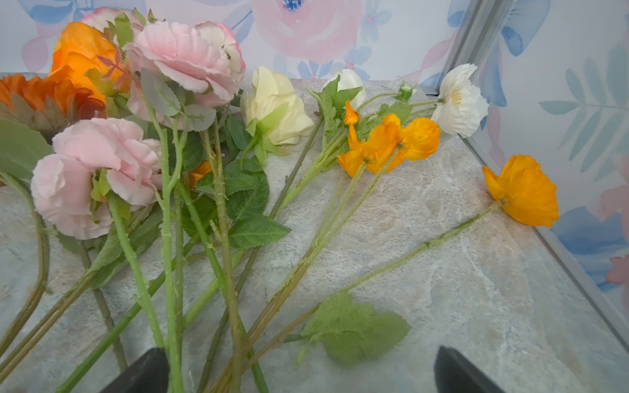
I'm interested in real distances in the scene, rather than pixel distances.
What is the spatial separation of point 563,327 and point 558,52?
244 mm

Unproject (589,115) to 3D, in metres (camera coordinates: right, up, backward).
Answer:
(0.247, 0.067, -0.263)

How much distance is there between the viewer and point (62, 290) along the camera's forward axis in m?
0.178

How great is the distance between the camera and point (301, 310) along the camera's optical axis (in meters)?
0.186

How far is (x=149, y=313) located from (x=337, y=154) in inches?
7.70

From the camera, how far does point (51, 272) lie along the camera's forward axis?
0.184m

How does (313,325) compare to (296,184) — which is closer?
(313,325)

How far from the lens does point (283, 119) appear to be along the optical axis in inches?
10.71

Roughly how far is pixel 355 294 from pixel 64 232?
195 mm

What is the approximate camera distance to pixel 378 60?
1.403 feet

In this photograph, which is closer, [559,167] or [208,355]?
[208,355]

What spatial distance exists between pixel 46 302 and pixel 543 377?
31.4 centimetres

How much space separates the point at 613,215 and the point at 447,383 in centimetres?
26.5

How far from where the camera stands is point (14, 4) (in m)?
0.329

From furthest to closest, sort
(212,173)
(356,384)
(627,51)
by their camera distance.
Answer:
(627,51) → (212,173) → (356,384)

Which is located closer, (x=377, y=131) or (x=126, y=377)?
(x=126, y=377)

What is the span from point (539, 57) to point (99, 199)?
0.419m

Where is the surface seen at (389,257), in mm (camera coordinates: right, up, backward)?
(58, -45, -222)

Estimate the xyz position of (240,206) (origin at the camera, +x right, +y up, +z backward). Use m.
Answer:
(-0.059, -0.007, -0.222)

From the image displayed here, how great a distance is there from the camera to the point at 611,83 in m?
0.248

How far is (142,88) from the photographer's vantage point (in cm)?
18.8

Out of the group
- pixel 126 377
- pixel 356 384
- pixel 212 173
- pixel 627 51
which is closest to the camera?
pixel 126 377

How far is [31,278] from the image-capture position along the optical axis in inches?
7.11
